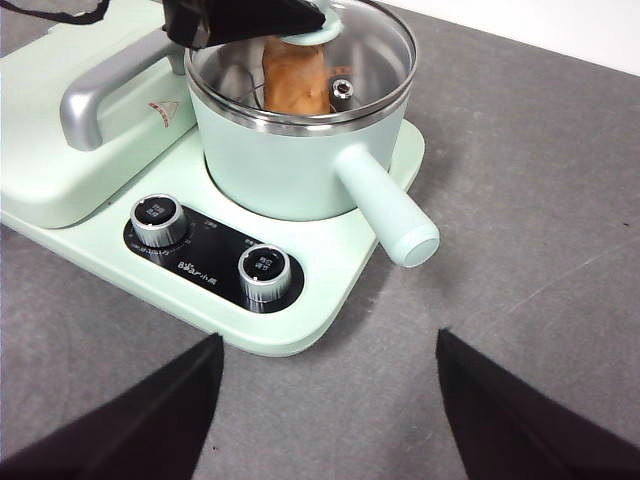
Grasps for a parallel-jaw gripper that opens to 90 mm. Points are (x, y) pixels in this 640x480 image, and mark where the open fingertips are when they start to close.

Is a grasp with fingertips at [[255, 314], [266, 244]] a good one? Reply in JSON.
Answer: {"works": true}

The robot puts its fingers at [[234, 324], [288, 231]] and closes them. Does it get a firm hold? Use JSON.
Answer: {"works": false, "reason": "blocked"}

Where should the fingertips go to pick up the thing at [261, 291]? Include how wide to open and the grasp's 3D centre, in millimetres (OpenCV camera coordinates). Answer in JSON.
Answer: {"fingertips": [[223, 281], [306, 274]], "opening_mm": 54, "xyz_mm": [-41, 26, 297]}

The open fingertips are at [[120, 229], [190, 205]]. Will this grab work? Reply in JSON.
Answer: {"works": true}

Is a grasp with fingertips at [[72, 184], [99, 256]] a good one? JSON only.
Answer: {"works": false, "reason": "misses"}

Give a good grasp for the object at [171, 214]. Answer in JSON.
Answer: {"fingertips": [[139, 193], [178, 264]]}

